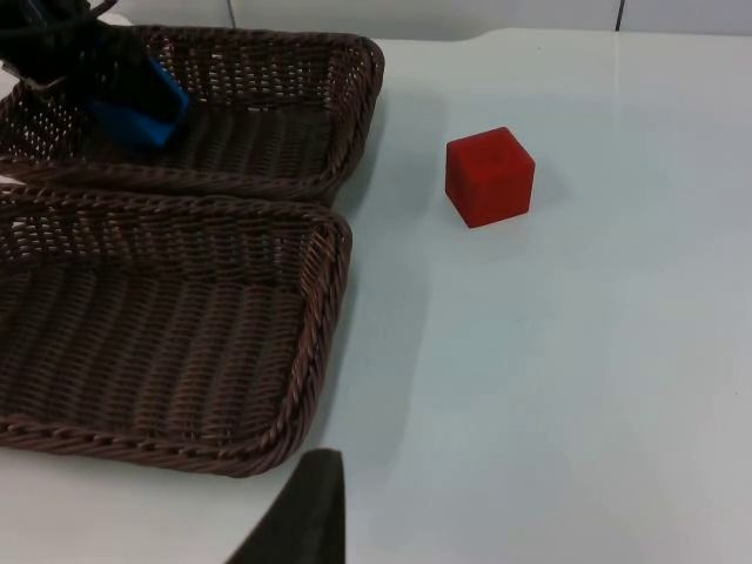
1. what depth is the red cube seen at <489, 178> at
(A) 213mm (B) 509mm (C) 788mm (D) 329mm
(B)
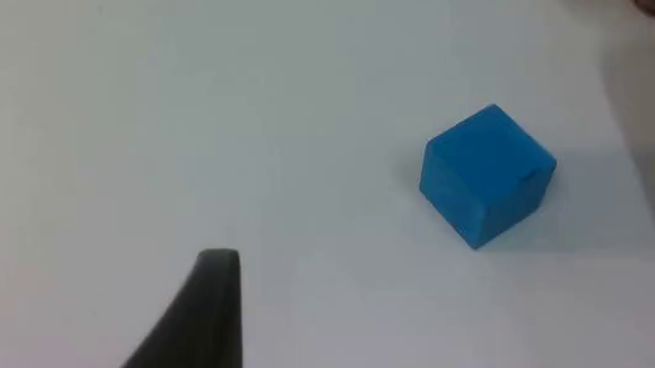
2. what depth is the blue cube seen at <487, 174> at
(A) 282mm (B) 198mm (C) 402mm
(C)
